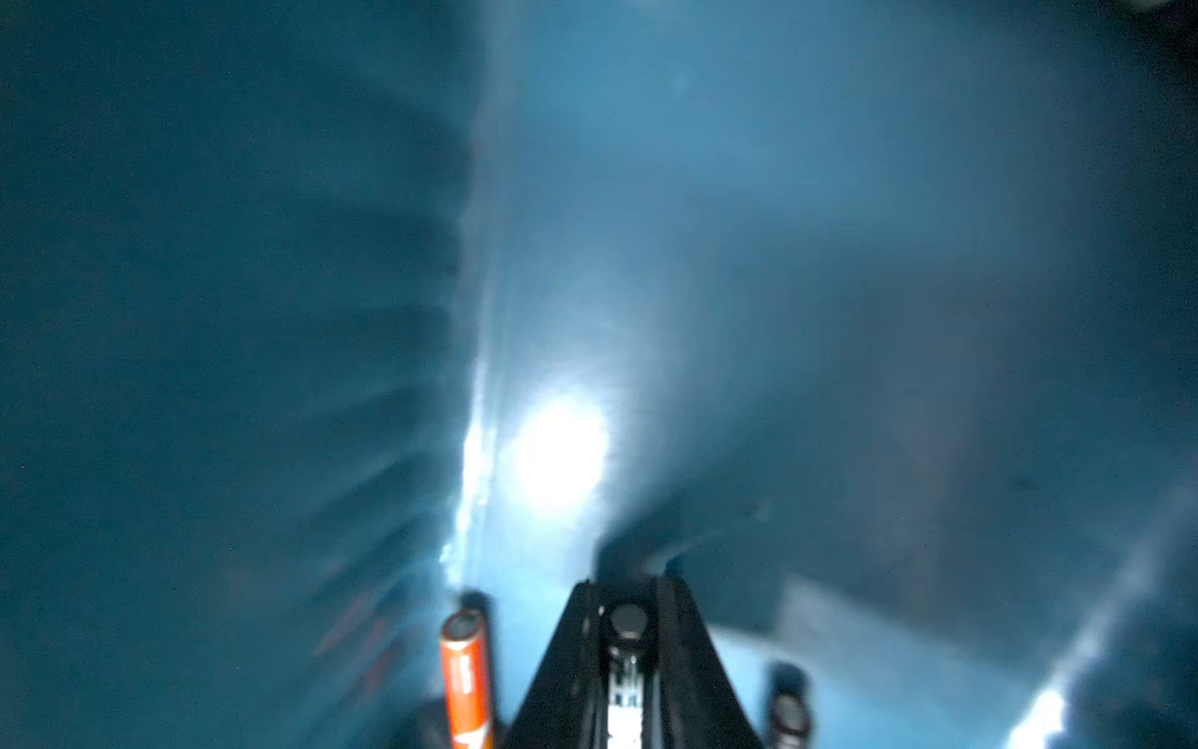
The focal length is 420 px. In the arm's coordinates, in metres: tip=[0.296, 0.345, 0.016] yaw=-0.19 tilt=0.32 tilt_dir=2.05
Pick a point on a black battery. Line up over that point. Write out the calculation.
Black battery: pixel (626, 626)
Going straight down, the gripper lands at: (631, 611)
Gap right in the picture: about 0.000 m
Gap up in the picture: about 0.005 m, ignoring height (the point only appears below the landing spot because of the viewpoint)
Picture right, in the arm's axes = (cos(yaw), sin(yaw)) = (cos(-0.19), sin(-0.19)) = (0.982, -0.189)
Picture up, in the arm's axes = (-sin(yaw), cos(yaw)) = (0.189, 0.982)
Move = gap right * picture right + gap up * picture up = 0.000 * (0.982, -0.189) + 0.005 * (0.189, 0.982) = (0.001, 0.005) m
New position = tip + move = (0.296, 0.345) + (0.001, 0.005) = (0.297, 0.350) m
Distance to move = sqrt(0.001^2 + 0.005^2) = 0.005 m
Lined up before moving (within 0.02 m)? 0.005 < 0.02, so yes
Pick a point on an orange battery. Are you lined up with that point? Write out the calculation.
Orange battery: pixel (465, 675)
Going straight down, the gripper lands at: (631, 611)
Gap right in the picture: about -0.036 m
Gap up in the picture: about -0.014 m
Picture right, in the arm's axes = (cos(yaw), sin(yaw)) = (cos(-0.19), sin(-0.19)) = (0.982, -0.189)
Picture up, in the arm's axes = (-sin(yaw), cos(yaw)) = (0.189, 0.982)
Move = gap right * picture right + gap up * picture up = -0.036 * (0.982, -0.189) + (-0.014) * (0.189, 0.982) = (-0.038, -0.007) m
New position = tip + move = (0.296, 0.345) + (-0.038, -0.007) = (0.258, 0.338) m
Distance to move = sqrt((-0.038)^2 + (-0.007)^2) = 0.039 m
Lined up (within 0.02 m)? 0.039 >= 0.02, so no
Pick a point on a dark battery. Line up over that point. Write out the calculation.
Dark battery: pixel (788, 716)
Going straight down, the gripper lands at: (631, 611)
Gap right in the picture: about 0.035 m
Gap up in the picture: about -0.020 m
Picture right, in the arm's axes = (cos(yaw), sin(yaw)) = (cos(-0.19), sin(-0.19)) = (0.982, -0.189)
Picture up, in the arm's axes = (-sin(yaw), cos(yaw)) = (0.189, 0.982)
Move = gap right * picture right + gap up * picture up = 0.035 * (0.982, -0.189) + (-0.020) * (0.189, 0.982) = (0.031, -0.026) m
New position = tip + move = (0.296, 0.345) + (0.031, -0.026) = (0.327, 0.319) m
Distance to move = sqrt(0.031^2 + (-0.026)^2) = 0.040 m
Lined up before moving (within 0.02 m)? 0.040 >= 0.02, so no
